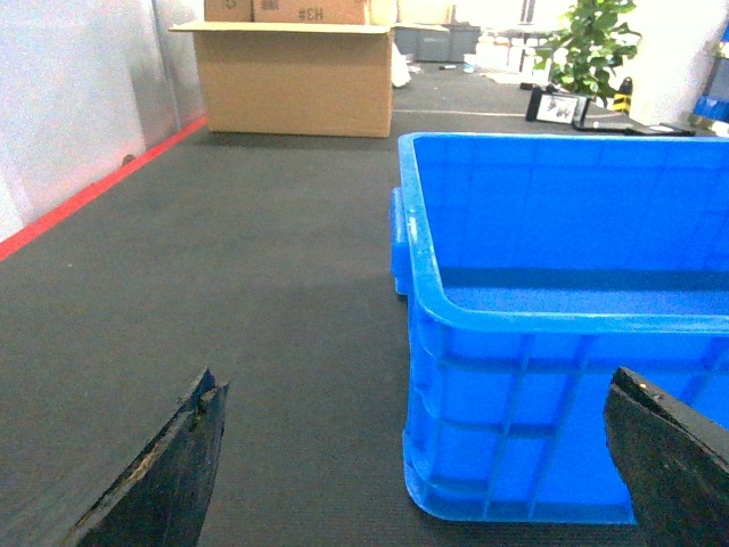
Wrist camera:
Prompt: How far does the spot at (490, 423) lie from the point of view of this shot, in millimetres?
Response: It's roughly 250mm from the lens.

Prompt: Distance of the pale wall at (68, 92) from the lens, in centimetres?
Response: Estimated at 79.1cm.

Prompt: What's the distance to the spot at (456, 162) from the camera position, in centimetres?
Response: It's 48.9cm away.

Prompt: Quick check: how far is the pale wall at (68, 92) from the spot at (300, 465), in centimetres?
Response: Roughly 80.4cm.

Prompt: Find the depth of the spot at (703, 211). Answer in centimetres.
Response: Its depth is about 51.4cm.

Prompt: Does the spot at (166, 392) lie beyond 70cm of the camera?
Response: No

